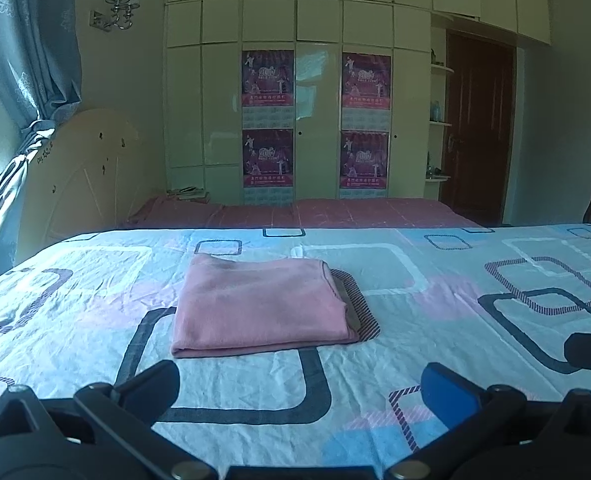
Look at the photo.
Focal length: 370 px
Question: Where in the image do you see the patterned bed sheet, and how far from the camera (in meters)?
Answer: x=436, y=337, 0.46 meters

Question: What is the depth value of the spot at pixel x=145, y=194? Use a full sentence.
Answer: Along the camera's viewing axis, the spot at pixel x=145, y=194 is 2.22 meters out.

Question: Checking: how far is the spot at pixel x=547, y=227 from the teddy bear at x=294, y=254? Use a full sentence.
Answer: This image doesn't seem to have a teddy bear in it.

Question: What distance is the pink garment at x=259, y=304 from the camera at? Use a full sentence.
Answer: The distance from the camera to the pink garment at x=259, y=304 is 0.50 meters.

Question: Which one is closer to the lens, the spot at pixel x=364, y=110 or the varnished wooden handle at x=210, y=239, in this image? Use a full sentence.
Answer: There isn't a varnished wooden handle in this view.

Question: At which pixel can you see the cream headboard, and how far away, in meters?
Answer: x=81, y=177, 1.37 meters

